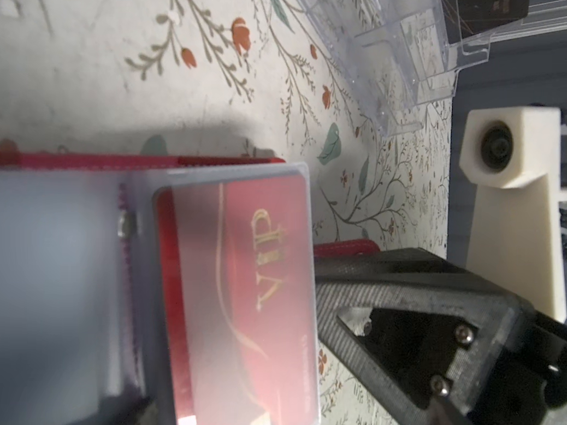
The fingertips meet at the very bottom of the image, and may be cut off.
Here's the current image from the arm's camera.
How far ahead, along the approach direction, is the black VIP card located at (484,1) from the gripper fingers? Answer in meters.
Something like 0.214m.

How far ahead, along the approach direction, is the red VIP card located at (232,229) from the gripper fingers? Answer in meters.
Something like 0.030m.

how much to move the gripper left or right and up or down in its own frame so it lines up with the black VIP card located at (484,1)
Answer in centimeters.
You'd move 12.9cm to the right and 9.2cm up.

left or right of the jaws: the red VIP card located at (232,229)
Left, judging by the image.

